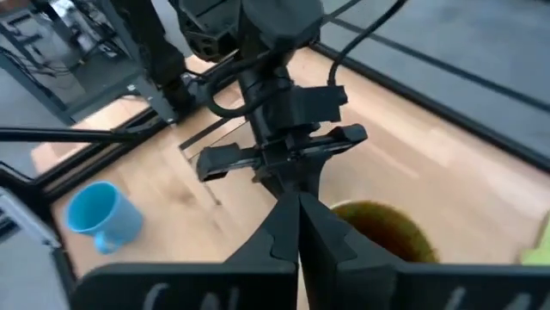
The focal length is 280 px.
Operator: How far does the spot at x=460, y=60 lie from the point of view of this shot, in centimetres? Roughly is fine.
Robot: roughly 185 cm
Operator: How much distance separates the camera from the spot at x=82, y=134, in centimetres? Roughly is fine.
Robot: roughly 55 cm
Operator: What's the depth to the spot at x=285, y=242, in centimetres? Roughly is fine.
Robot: roughly 7 cm
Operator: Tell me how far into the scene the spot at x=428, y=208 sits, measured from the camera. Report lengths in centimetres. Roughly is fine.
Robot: roughly 48 cm
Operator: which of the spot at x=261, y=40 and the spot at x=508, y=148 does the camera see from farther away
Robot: the spot at x=508, y=148
